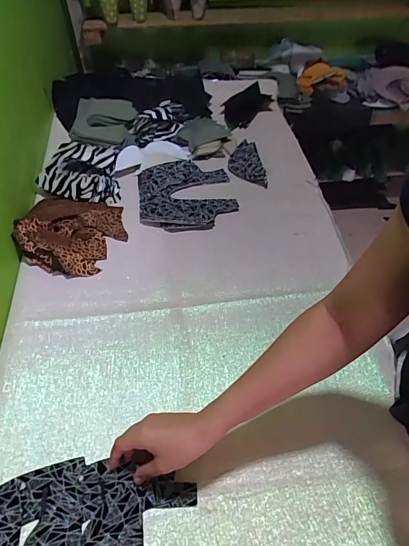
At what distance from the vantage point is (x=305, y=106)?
1.304m

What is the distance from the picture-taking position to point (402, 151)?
1.747m

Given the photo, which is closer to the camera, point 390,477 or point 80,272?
point 390,477

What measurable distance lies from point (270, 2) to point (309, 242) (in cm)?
93.1

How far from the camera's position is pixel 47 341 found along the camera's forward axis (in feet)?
1.956

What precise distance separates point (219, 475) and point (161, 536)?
0.094 m

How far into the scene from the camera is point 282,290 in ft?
2.196

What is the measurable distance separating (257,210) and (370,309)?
457mm

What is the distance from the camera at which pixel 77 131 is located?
2.985 ft

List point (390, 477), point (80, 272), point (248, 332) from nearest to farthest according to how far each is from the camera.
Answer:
point (390, 477), point (248, 332), point (80, 272)

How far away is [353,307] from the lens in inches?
15.00

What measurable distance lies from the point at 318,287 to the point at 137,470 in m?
0.407

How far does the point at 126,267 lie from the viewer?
2.283ft

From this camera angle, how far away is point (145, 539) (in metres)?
0.434

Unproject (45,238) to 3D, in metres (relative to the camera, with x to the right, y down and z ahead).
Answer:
(-0.287, -0.062, 0.689)

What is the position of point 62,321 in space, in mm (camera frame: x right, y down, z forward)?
(-230, 79, 619)

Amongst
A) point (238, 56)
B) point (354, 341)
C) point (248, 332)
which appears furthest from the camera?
point (238, 56)

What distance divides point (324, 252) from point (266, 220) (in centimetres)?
13.6

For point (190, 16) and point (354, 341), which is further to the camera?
point (190, 16)

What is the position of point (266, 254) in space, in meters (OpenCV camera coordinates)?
(0.116, -0.034, 0.722)

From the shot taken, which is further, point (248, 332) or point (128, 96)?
point (128, 96)

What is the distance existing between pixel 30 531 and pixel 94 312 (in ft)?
0.996

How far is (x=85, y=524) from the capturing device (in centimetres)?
44.1
